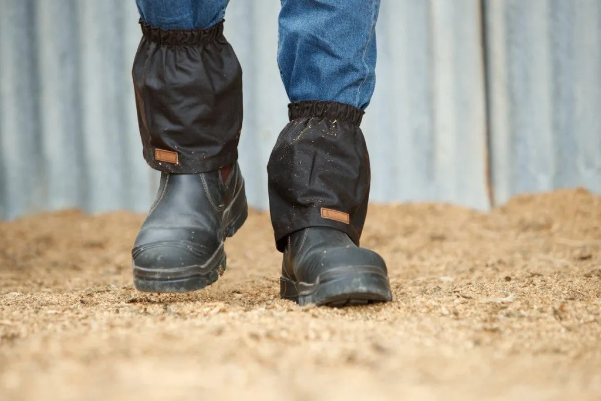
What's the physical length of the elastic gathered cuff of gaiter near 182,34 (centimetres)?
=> about 10.6 centimetres
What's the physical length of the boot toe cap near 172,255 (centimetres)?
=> about 11.2 centimetres
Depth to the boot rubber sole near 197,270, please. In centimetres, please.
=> about 123.6 centimetres
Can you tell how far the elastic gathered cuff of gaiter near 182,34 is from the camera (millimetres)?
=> about 1273 millimetres
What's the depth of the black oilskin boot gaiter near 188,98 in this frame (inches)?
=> about 50.4 inches
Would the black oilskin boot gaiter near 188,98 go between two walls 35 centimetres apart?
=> yep
